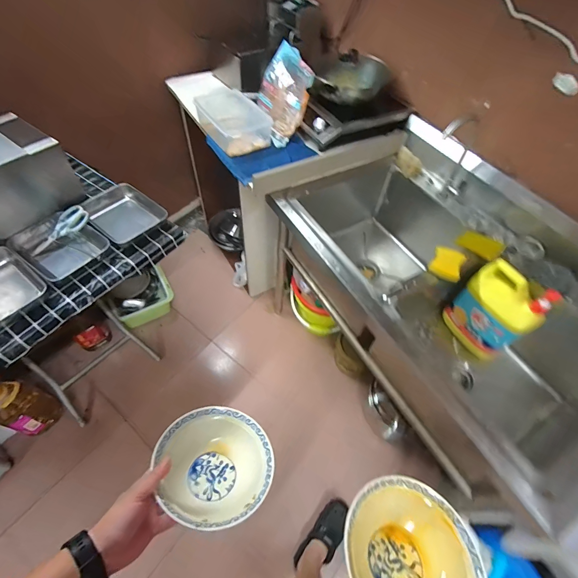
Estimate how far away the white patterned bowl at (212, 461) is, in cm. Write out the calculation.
Edges: (212, 406), (212, 531)
Actual size parallel to the image plane ≈ 20.8 cm
Size in pixels = 531 − 406 = 125 px
Focal length ≈ 320 px
Distance from the camera = focal length × actual size ÷ size in pixels = 320 × 20.8 ÷ 125 = 53.2 cm
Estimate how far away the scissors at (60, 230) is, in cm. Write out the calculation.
Edges: (32, 255), (84, 209)
Actual size parallel to the image plane ≈ 21.9 cm
Size in pixels = √((84 − 32)² + (255 − 209)²) = 69 px
Distance from the camera = focal length × actual size ÷ size in pixels = 320 × 21.9 ÷ 69 = 101.6 cm
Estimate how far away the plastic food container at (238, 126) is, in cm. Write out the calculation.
Edges: (208, 92), (263, 148)
Actual size parallel to the image plane ≈ 29.0 cm
Size in pixels = √((263 − 208)² + (148 − 92)²) = 78 px
Distance from the camera = focal length × actual size ÷ size in pixels = 320 × 29.0 ÷ 78 = 119.0 cm
